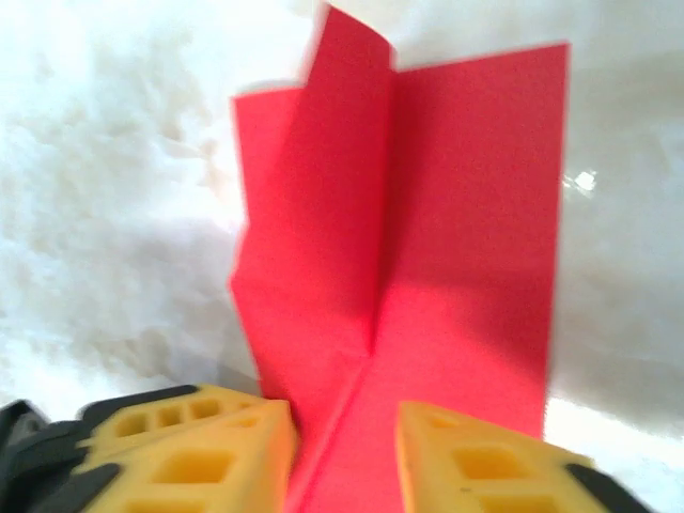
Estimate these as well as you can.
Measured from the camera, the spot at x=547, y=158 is 91 millimeters away.
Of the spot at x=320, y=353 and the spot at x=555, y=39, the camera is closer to the spot at x=555, y=39.
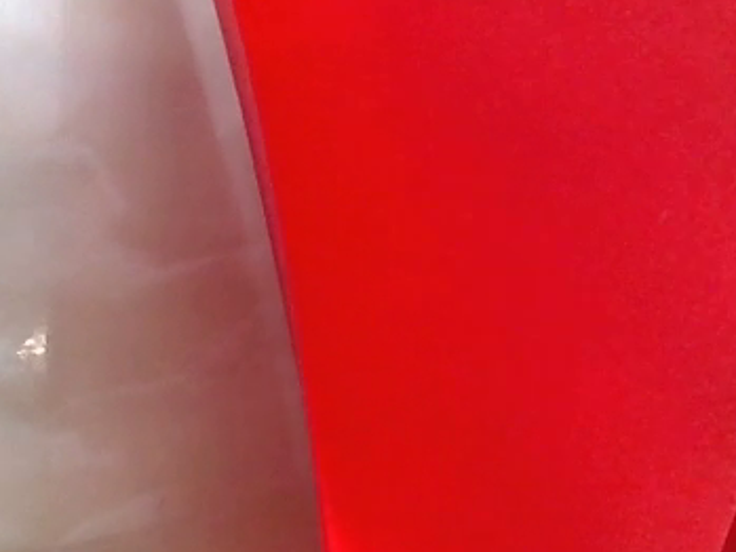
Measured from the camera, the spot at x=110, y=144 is 100 millimeters away.
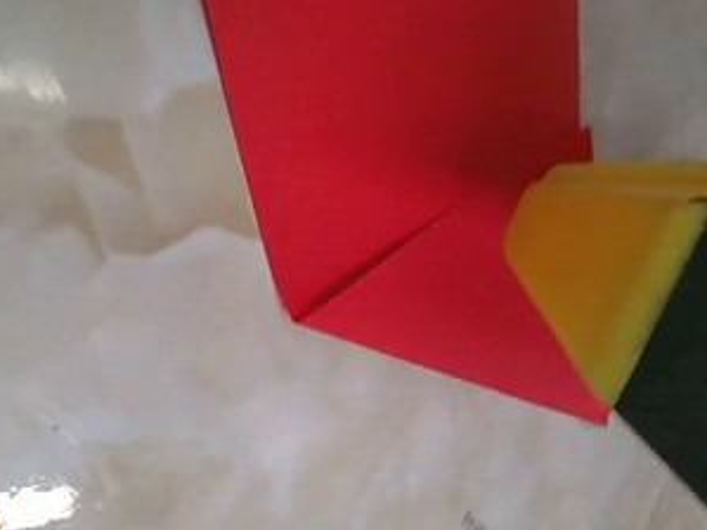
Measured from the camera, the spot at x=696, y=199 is 131 millimeters away.
